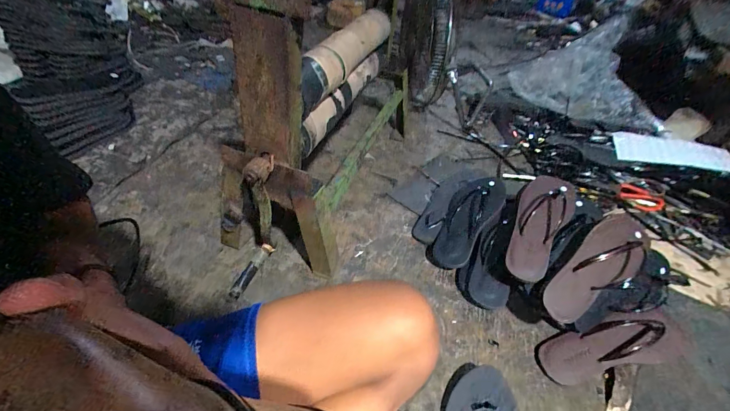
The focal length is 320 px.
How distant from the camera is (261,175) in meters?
0.492

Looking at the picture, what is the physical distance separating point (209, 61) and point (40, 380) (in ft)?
5.385

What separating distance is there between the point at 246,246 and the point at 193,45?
1.365m

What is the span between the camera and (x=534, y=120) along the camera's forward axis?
1096mm

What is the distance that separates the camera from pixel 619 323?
55.5 centimetres

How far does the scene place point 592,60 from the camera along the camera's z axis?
41.61 inches

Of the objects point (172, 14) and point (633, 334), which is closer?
point (633, 334)

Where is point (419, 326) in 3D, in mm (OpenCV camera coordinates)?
(54, 122, 325)

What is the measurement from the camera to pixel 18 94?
3.023 ft

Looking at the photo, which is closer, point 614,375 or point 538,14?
point 614,375

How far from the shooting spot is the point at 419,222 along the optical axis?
760 millimetres

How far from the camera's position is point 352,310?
0.331 metres

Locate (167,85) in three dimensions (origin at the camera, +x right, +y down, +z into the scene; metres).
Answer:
(-0.747, -0.453, 1.223)

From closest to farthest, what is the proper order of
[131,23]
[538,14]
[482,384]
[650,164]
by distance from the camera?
[482,384] → [650,164] → [131,23] → [538,14]

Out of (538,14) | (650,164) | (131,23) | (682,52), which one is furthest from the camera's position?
(538,14)

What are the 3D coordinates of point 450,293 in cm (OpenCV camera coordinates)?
(17.0, 17.4, 64.1)

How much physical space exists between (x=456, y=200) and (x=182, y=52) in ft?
5.008

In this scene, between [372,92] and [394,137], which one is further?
[372,92]

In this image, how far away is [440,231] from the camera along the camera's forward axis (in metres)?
0.723

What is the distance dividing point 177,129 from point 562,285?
113.4 cm

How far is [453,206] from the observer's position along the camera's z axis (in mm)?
754

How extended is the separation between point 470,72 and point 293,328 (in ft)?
4.393

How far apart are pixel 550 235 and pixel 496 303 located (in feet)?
0.534
